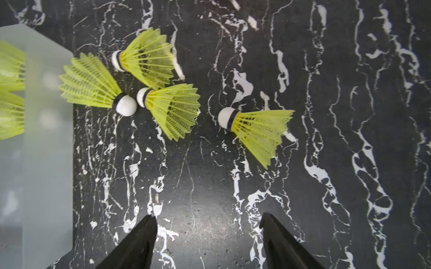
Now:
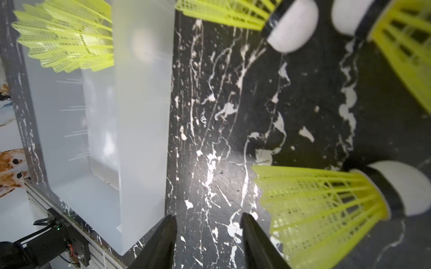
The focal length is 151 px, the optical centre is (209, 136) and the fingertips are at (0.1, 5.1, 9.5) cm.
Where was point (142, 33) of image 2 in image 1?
[47, 112]
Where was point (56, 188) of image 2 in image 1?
out of view
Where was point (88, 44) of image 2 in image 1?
[1, 122]
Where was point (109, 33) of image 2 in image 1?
[21, 114]
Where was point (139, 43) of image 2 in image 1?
[46, 118]
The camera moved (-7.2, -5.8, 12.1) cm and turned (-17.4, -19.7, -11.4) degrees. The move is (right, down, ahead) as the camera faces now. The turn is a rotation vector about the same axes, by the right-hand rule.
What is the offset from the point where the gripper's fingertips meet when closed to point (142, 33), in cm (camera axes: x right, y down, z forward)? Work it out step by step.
Match in image 1: (47, 112)
Lens distortion: small, but non-square pixels can throw off triangulation
Estimated depth: about 11.2 cm
Right of the camera: about -5.0 cm
Down from the camera: about -7.2 cm
Offset = (right, down, depth) - fingertips = (-5.0, -7.2, 11.2) - (0.1, 5.1, 9.5) = (-5.1, -12.3, 1.7) cm
Is that point where the fingertips would close? no
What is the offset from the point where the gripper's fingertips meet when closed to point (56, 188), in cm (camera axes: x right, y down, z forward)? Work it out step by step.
Match in image 1: out of view, so can't triangulate
Estimated depth: about 22.1 cm
Right of the camera: about -22.4 cm
Down from the camera: about 7.2 cm
Offset = (right, down, depth) - fingertips = (-22.4, 7.2, 22.1) - (0.1, 5.1, 9.5) = (-22.5, 2.1, 12.6) cm
Is that point where the fingertips would close? no
